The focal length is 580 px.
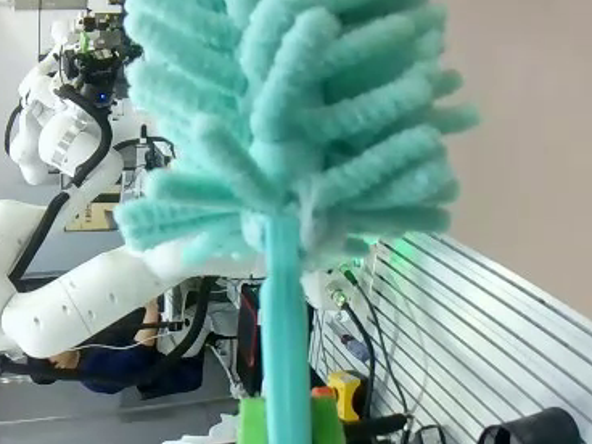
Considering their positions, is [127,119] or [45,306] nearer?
[45,306]

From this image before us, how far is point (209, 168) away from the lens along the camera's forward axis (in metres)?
0.123

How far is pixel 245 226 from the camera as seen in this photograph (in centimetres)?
13.0

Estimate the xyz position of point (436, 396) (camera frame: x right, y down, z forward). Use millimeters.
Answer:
(215, 260, 834)

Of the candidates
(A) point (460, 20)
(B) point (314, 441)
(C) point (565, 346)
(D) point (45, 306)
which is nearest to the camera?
(B) point (314, 441)

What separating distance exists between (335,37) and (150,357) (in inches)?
104.83

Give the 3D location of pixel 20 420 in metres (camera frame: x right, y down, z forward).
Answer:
(-1.906, 1.344, 3.536)

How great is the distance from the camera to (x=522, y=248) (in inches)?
19.36

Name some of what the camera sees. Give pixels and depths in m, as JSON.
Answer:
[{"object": "fluffy teal microfiber duster", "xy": [277, 63], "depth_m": 0.115}]

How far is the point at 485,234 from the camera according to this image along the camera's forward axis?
539mm

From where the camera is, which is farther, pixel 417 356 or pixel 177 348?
pixel 177 348

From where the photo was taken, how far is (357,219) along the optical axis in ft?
0.426

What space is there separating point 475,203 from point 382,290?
448 millimetres

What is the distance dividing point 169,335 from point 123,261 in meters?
1.727

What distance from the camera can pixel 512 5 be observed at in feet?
1.580

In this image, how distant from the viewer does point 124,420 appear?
377.3 cm

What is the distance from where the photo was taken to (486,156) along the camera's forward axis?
0.533 meters

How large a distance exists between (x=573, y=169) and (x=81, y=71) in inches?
33.52
